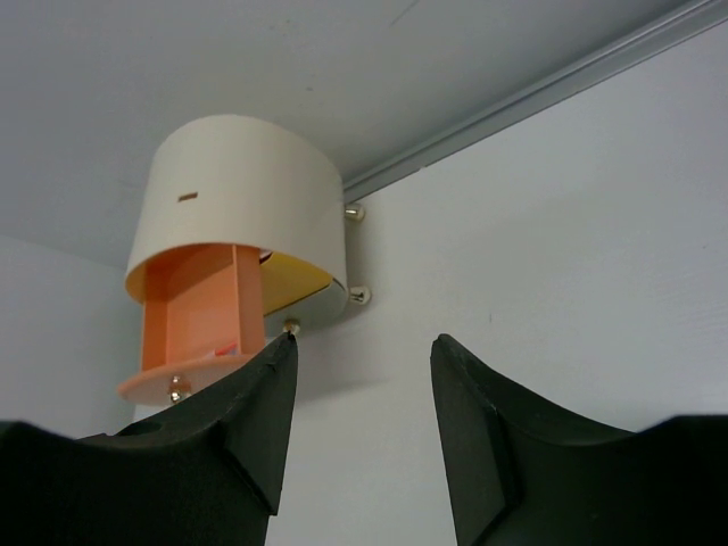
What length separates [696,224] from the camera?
0.351 m

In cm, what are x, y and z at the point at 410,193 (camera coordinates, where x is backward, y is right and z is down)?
(-57.8, 4.9, -10.9)

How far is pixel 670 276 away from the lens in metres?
0.352

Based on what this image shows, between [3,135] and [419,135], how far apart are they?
602mm

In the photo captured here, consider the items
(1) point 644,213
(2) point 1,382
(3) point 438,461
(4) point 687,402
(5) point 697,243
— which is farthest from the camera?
(2) point 1,382

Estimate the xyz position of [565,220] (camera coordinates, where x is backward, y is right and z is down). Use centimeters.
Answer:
(-42.6, 18.5, -5.6)

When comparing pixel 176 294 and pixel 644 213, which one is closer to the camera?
pixel 644 213

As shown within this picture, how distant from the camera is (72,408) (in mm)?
933

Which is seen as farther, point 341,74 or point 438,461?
point 341,74

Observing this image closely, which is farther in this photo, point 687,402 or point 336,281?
point 336,281

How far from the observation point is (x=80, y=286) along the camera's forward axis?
100.4 centimetres

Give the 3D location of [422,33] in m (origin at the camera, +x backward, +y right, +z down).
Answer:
(-0.478, 0.054, -0.264)

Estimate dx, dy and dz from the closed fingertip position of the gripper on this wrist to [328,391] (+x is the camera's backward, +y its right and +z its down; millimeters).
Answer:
(-422, -53, 123)

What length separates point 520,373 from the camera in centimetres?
41.1

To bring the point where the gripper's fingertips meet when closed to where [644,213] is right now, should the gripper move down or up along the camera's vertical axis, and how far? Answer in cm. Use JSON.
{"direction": "up", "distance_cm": 7.7}

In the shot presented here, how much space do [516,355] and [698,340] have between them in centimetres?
14.2

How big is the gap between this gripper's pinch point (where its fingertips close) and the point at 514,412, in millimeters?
73

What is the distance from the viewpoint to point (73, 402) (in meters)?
0.936

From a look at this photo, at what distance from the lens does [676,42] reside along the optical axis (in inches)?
16.16

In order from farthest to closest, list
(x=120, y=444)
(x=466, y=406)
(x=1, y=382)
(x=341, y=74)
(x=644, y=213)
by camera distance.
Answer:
(x=1, y=382), (x=341, y=74), (x=644, y=213), (x=466, y=406), (x=120, y=444)

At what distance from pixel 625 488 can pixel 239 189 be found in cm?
44.0

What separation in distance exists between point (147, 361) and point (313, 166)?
11.41 inches

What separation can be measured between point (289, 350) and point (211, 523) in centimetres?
6.4

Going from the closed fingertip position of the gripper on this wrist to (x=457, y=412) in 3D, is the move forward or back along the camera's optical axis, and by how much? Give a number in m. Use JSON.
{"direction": "back", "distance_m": 0.043}

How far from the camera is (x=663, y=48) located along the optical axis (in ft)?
1.367

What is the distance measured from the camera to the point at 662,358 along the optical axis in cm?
34.0

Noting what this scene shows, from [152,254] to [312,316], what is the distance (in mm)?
200
